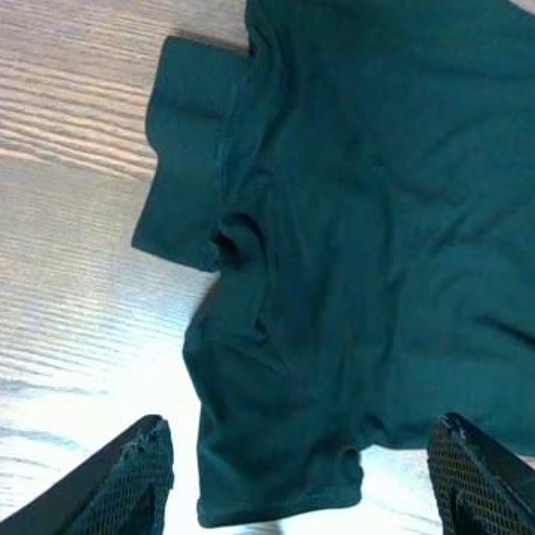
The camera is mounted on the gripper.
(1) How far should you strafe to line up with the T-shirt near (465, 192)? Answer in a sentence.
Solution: The lateral offset of the T-shirt from the gripper fingertips is 6.0 inches right.
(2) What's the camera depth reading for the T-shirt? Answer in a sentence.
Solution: The estimated depth of the T-shirt from the camera is 17.6 inches.
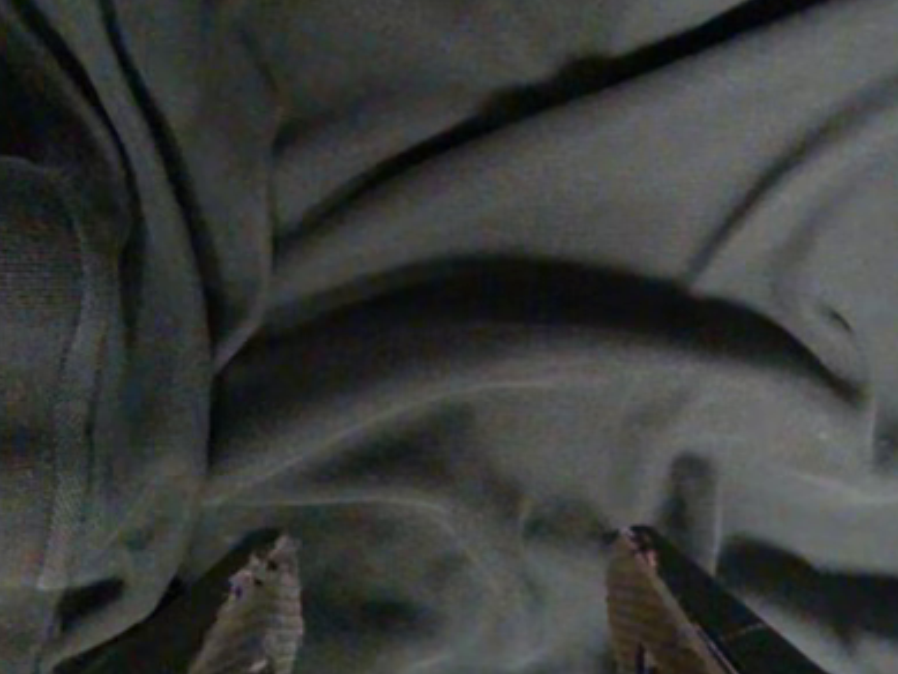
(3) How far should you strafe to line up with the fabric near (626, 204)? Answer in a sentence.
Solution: The lateral offset of the fabric near (626, 204) from the gripper fingertips is 1.9 inches right.
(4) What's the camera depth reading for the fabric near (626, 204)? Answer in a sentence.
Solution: The estimated depth of the fabric near (626, 204) from the camera is 8.0 inches.
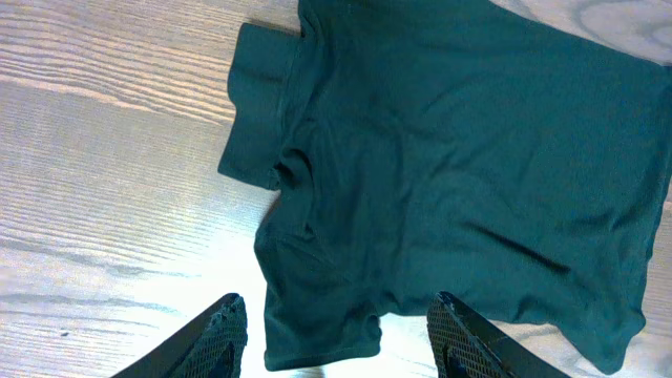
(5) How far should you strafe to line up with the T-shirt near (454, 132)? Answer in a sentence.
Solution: The lateral offset of the T-shirt from the gripper fingertips is 6.0 inches right.
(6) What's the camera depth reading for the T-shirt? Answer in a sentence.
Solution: The estimated depth of the T-shirt from the camera is 17.6 inches.
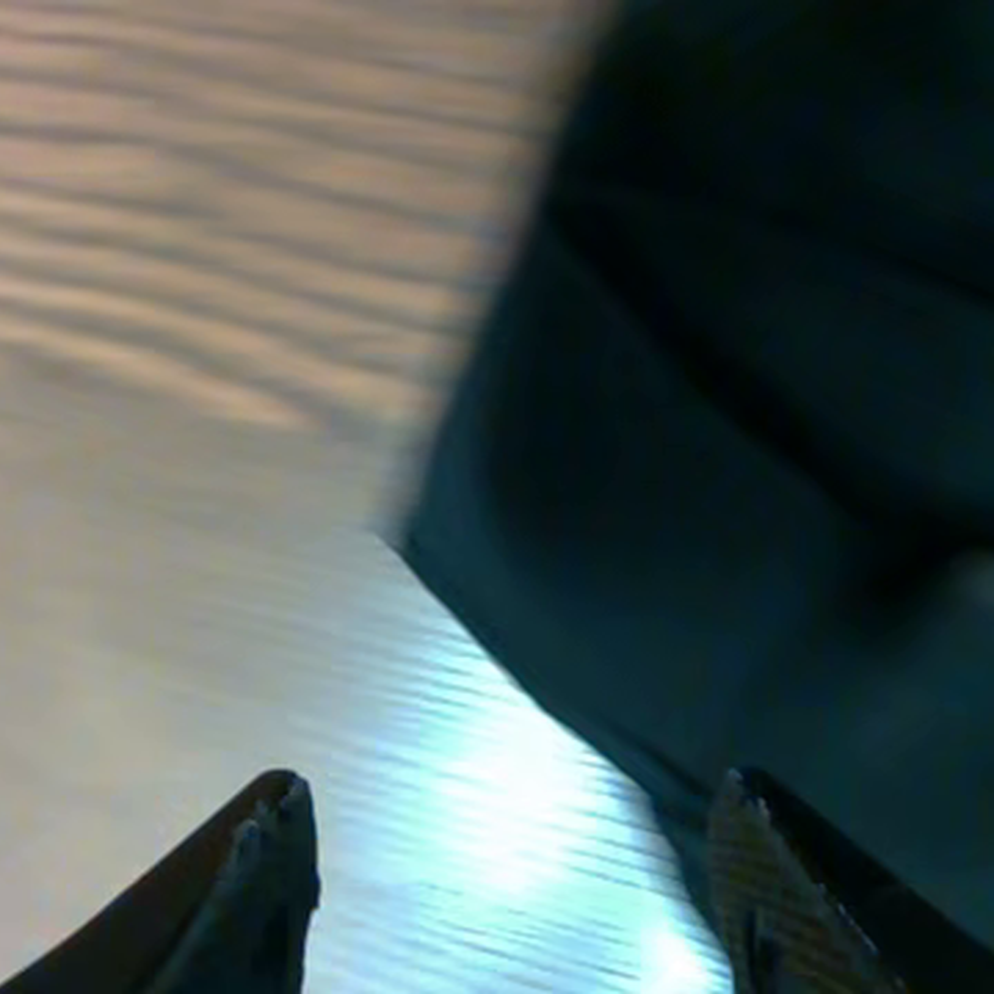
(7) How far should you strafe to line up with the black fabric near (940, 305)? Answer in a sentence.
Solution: The lateral offset of the black fabric near (940, 305) from the gripper fingertips is 3.2 inches right.
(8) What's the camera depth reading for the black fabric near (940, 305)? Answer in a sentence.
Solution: The estimated depth of the black fabric near (940, 305) from the camera is 6.7 inches.
